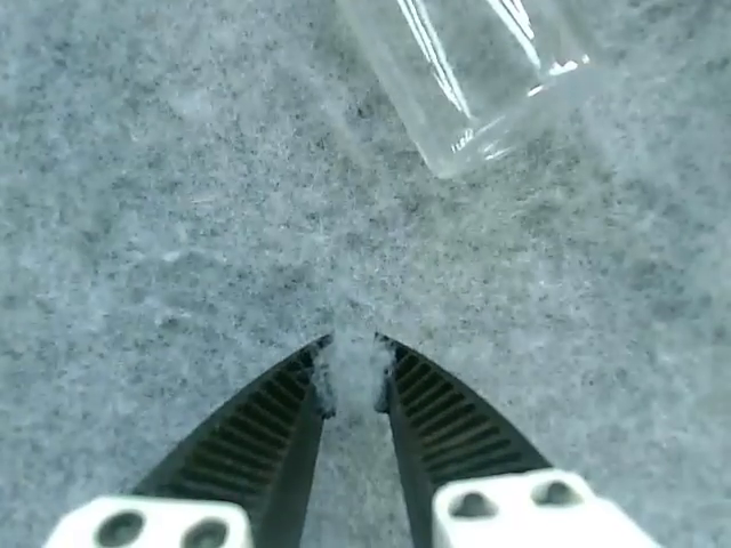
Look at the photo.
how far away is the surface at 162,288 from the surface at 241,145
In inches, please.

1.8 inches

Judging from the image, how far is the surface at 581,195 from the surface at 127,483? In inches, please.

5.7 inches

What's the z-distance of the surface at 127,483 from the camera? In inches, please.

5.6 inches

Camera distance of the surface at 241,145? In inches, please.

5.7 inches

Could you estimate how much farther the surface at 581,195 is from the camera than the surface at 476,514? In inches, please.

2.3 inches

